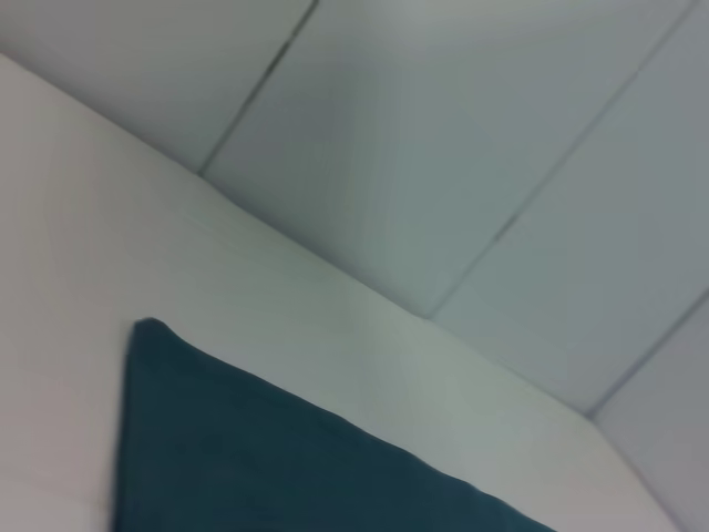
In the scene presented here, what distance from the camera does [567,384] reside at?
44.16 inches

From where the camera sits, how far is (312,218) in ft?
2.941

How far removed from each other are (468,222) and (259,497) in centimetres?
62.6

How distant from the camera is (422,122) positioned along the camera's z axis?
0.864 metres

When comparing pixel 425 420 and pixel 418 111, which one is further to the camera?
pixel 418 111

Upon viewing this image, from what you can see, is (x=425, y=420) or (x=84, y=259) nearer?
(x=84, y=259)

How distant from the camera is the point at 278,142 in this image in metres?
0.845

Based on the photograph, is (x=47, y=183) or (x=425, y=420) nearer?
(x=47, y=183)

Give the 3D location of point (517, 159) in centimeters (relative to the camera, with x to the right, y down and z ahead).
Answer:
(23.1, -15.1, 91.6)

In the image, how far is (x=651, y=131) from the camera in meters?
0.938

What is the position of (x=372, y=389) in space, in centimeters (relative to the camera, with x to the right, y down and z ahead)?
(2.5, 11.4, 64.5)

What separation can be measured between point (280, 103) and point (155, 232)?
27.9 centimetres

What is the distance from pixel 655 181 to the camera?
98.0 centimetres

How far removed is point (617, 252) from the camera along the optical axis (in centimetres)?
102.7

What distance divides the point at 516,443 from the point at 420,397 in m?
0.163

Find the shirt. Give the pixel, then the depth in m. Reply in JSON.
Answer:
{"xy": [277, 466], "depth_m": 0.433}

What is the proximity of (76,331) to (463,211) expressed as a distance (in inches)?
24.70

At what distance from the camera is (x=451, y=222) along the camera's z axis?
94.0 cm
